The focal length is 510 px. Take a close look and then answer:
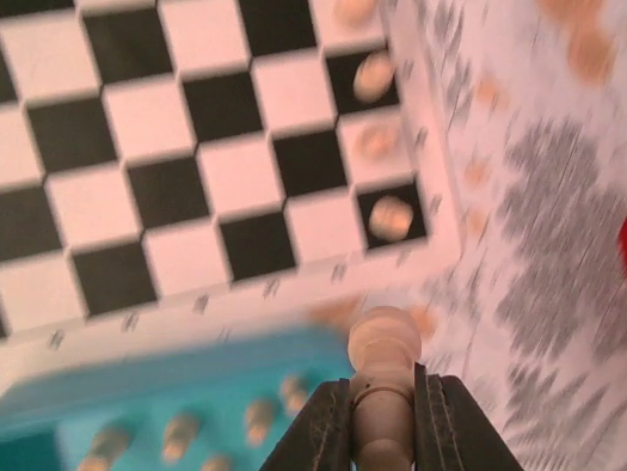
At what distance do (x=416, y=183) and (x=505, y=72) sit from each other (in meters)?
0.082

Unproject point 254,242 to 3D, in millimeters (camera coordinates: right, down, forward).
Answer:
(-30, 3, 281)

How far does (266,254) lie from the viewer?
28.2 cm

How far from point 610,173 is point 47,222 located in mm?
313

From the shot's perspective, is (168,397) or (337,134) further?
(337,134)

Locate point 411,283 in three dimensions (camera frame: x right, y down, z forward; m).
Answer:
(0.056, 0.028, 0.290)

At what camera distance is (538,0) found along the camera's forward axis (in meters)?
0.274

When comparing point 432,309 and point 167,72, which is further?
point 432,309

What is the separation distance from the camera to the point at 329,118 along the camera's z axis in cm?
27.5

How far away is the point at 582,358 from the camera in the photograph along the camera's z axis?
0.989 ft

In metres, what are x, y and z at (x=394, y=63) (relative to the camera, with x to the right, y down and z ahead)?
(0.044, -0.093, 0.273)

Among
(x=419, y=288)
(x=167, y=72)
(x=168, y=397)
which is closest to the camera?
(x=168, y=397)

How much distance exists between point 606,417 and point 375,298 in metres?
0.173

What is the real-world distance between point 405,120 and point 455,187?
0.047m

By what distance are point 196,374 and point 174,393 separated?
1.3 cm

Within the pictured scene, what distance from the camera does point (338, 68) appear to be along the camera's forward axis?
0.891ft

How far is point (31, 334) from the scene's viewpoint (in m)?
0.280

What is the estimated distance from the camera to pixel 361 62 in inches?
10.71

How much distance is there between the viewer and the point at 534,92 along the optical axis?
0.919ft

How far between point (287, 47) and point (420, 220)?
117 mm

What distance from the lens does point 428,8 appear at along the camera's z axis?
27.1cm

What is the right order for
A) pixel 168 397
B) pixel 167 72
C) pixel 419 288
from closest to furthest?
1. pixel 168 397
2. pixel 167 72
3. pixel 419 288

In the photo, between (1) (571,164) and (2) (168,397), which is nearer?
(2) (168,397)
